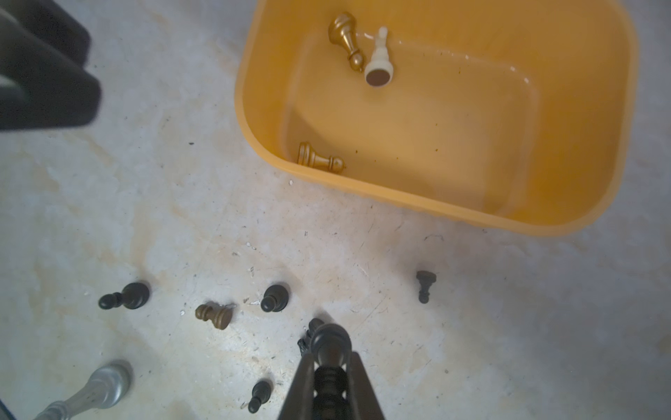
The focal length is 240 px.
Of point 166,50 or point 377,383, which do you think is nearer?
point 377,383

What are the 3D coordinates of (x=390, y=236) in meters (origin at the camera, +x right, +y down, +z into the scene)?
(0.051, 0.014, 0.205)

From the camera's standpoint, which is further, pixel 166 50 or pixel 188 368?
pixel 166 50

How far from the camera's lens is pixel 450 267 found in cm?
20.2

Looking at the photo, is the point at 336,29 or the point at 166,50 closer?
the point at 336,29

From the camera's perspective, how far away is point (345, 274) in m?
0.20

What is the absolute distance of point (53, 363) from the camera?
0.20 metres

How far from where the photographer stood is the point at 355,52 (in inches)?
8.10

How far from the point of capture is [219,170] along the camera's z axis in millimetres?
213

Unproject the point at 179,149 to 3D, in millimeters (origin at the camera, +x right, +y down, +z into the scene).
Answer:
(-140, -59, 216)

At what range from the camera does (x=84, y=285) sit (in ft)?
0.68

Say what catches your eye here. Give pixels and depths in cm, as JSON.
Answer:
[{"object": "box", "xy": [399, 196], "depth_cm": 14.2}]

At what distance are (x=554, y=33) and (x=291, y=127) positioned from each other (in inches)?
8.37

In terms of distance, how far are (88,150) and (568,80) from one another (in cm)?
41.1

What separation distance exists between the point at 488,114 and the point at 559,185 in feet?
0.26

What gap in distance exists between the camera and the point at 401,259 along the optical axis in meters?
0.20

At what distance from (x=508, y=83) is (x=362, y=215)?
0.17 metres

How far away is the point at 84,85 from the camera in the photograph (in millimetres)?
61
